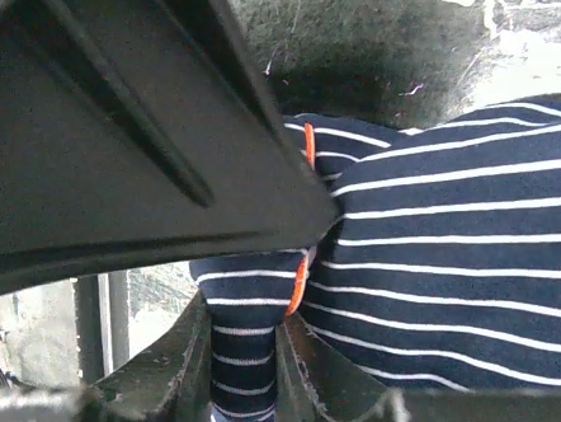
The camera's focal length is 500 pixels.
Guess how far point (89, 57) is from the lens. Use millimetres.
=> 72 millimetres
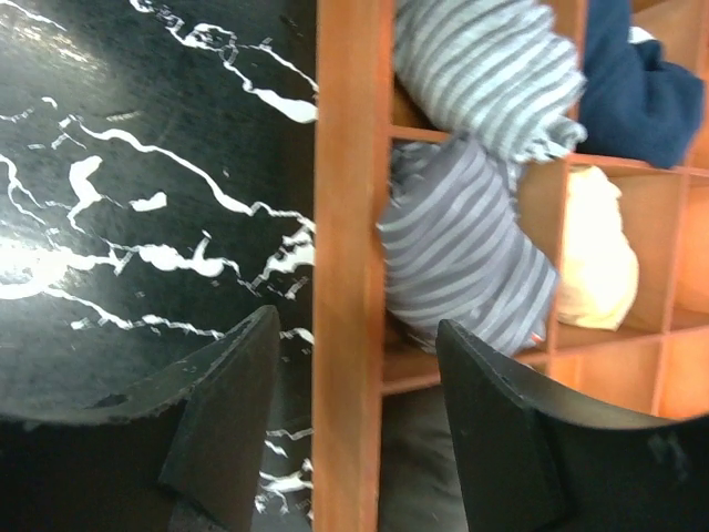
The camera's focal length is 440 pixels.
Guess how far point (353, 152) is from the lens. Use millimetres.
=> 145 millimetres
